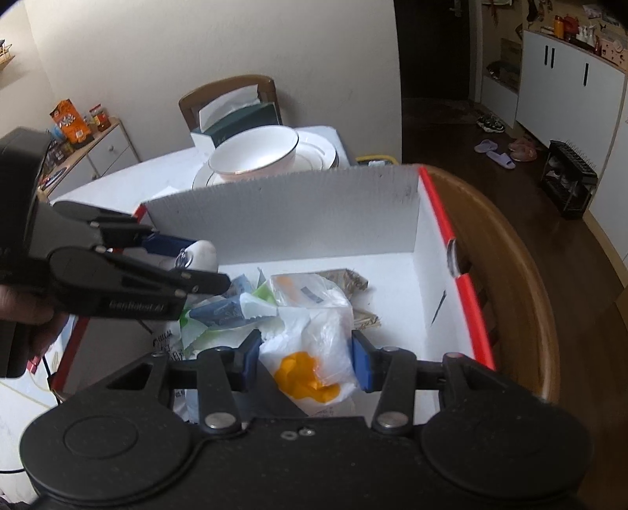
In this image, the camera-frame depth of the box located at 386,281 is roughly 285mm.
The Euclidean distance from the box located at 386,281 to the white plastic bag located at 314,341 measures 181mm.
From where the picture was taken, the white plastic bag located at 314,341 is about 121mm away.
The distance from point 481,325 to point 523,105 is 2424mm.
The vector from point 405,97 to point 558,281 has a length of 2150mm.
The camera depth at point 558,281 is 1013mm.
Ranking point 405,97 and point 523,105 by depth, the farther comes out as point 405,97.
